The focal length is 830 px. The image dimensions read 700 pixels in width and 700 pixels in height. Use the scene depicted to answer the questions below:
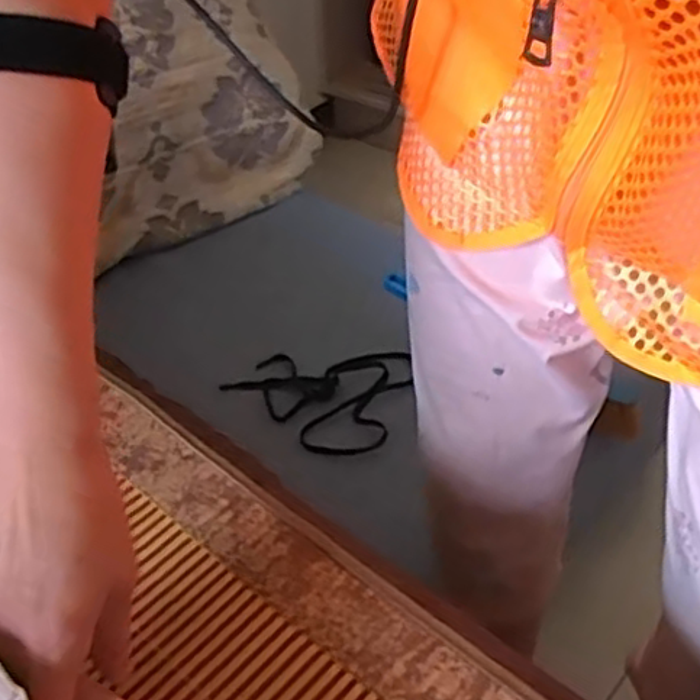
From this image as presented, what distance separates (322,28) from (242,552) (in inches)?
57.12

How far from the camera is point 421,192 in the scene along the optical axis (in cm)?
50.4

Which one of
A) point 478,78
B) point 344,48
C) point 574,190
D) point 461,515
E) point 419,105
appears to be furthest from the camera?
point 344,48

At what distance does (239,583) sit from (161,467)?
102mm

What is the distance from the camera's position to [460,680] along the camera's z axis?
1.330ft

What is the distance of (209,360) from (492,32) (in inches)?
38.70

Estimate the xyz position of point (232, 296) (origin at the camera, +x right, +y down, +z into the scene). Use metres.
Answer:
(-0.198, -0.086, 1.361)

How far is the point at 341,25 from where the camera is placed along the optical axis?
1.721 m

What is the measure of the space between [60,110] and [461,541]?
449 millimetres

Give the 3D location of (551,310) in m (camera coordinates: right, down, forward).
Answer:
(0.117, -0.022, 0.505)

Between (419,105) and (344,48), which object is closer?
(419,105)

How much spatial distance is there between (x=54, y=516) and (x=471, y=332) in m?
0.295

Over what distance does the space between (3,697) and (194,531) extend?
0.186 meters

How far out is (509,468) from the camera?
1.907 ft

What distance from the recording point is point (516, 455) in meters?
0.571

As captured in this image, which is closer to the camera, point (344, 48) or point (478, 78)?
point (478, 78)

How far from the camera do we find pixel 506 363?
0.531m

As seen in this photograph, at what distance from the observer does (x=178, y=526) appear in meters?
0.480

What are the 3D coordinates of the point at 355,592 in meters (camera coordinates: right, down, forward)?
(0.002, 0.132, 0.445)

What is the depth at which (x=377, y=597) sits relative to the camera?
17.38 inches

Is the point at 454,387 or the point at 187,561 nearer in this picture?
the point at 187,561

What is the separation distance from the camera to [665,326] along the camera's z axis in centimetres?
43.9

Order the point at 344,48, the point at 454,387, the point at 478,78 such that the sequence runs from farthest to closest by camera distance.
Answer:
the point at 344,48 > the point at 454,387 > the point at 478,78
